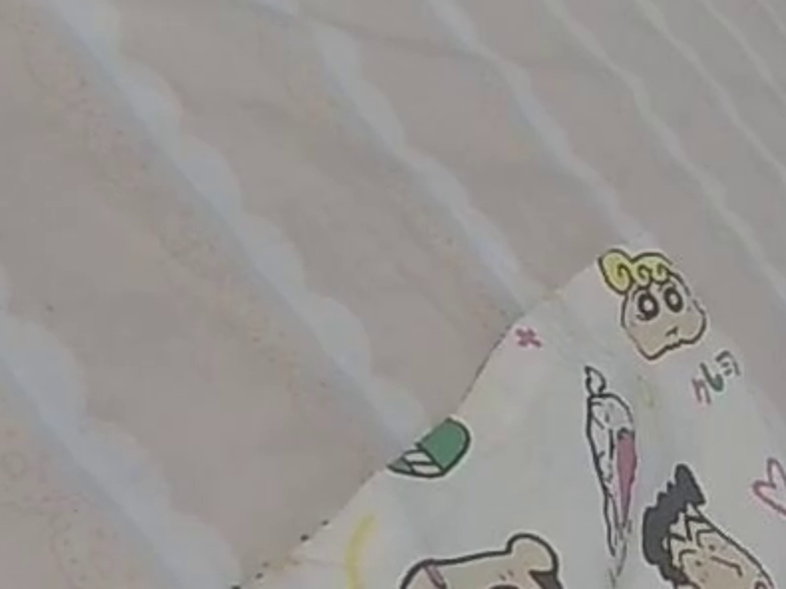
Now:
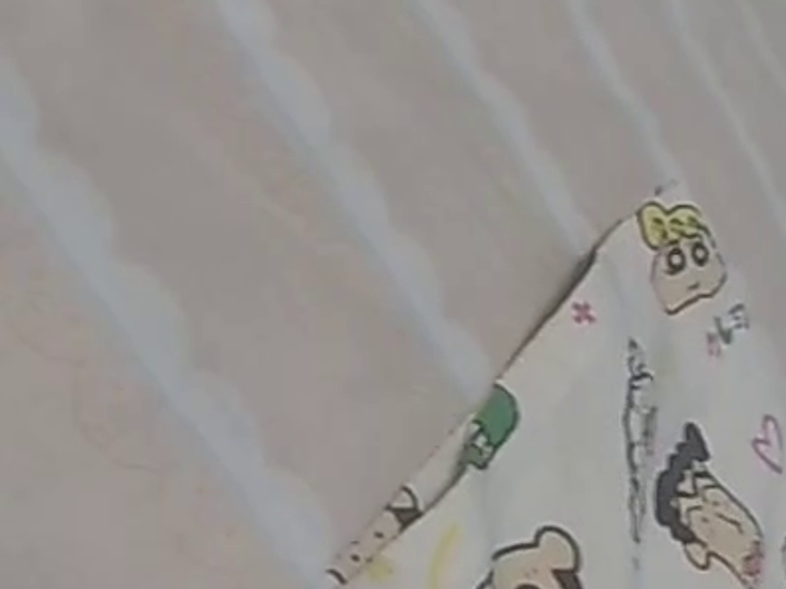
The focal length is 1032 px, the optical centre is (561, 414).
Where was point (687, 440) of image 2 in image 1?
[678, 482]
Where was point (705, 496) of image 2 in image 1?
[699, 539]
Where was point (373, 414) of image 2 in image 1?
[289, 465]
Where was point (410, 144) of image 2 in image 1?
[330, 213]
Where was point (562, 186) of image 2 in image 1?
[506, 251]
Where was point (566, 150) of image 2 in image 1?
[508, 217]
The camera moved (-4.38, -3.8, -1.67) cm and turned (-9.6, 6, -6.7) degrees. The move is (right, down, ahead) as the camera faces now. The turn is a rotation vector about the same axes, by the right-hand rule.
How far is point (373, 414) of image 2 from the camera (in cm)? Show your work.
Match in image 1: (289, 465)
Lens distortion: small
With the camera's turn undone = (289, 465) rotated by (9.6, -6, 6.7) degrees = (173, 250)
Shift in x = 173 − 373 = -200 px
Pixels from centre = 173 − 561 = -388 px
Depth = (focal length × move right − pixels from centre × move ahead) ÷ shift = (1032 × (-4.38) − (-388) × (-1.67)) ÷ (-200) = (-4520.16 − 647.96) ÷ (-200) = -5168.12 ÷ (-200) = 25.8 cm
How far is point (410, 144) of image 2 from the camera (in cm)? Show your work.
Match in image 1: (330, 213)
Lens distortion: small
With the camera's turn undone = (330, 213) rotated by (9.6, -6, 6.7) degrees = (236, -18)
Shift in x = 236 − 410 = -174 px
Pixels from centre = 236 − 561 = -325 px
Depth = (focal length × move right − pixels from centre × move ahead) ÷ shift = (1032 × (-4.38) − (-325) × (-1.67)) ÷ (-174) = (-4520.16 − 542.75) ÷ (-174) = -5062.91 ÷ (-174) = 29.1 cm
